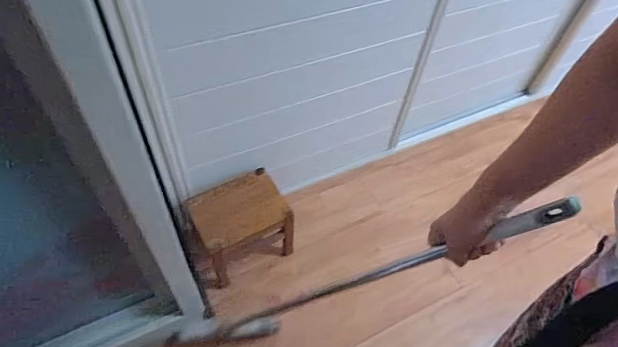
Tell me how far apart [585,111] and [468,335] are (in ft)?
3.247

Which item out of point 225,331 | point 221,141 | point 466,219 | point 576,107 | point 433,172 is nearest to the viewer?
point 576,107

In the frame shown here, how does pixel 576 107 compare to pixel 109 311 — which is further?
pixel 109 311

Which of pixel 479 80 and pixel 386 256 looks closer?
pixel 386 256

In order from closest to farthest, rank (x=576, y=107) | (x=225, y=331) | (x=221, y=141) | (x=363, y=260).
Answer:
(x=576, y=107) → (x=225, y=331) → (x=221, y=141) → (x=363, y=260)

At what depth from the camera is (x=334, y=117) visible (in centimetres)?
128.7

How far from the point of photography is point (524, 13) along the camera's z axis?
1408 millimetres

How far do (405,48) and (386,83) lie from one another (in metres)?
0.122

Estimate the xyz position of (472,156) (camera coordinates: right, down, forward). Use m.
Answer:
(0.635, -0.067, 1.611)

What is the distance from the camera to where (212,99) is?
1.013m

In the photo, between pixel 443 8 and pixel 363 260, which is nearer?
pixel 443 8

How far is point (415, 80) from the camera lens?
1357 mm

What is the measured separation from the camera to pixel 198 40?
87.6 centimetres

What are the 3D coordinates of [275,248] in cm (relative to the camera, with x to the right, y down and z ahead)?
(-10.8, 23.7, 131.5)

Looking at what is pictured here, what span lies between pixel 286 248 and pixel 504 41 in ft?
3.497

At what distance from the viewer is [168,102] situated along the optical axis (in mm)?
969

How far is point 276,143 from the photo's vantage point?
4.056ft

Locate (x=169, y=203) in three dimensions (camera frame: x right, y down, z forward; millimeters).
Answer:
(-383, 84, 1143)

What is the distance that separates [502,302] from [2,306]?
129.9cm

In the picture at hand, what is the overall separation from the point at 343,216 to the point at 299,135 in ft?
1.128

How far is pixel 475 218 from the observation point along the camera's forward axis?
48.7 centimetres

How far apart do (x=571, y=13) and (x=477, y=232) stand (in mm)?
1478

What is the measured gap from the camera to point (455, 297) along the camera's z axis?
4.165 feet
